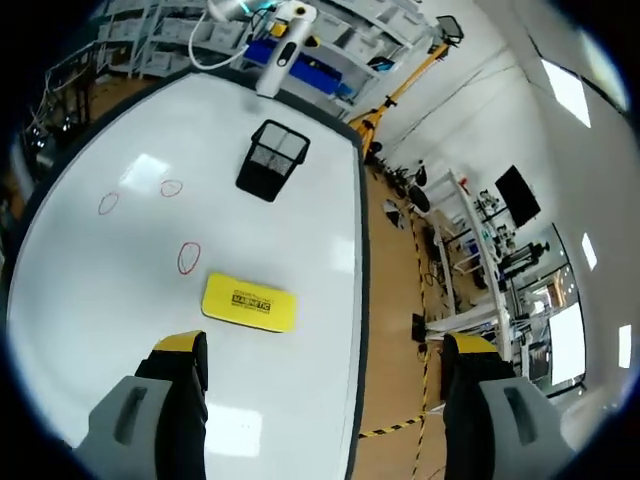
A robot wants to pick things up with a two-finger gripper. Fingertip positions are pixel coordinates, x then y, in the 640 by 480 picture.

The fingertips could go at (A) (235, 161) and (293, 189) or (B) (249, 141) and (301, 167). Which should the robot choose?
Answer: B

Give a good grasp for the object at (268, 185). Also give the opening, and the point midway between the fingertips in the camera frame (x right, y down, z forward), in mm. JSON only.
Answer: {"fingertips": [[249, 140], [301, 166]], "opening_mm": 90, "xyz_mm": [-74, -137, 287]}

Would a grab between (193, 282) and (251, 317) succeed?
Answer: No

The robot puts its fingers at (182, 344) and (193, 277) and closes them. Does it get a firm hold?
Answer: No

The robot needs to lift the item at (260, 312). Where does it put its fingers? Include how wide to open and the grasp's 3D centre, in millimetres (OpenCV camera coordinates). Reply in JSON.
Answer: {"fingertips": [[242, 336], [252, 280]], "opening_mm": 71, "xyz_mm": [-93, 75, 233]}

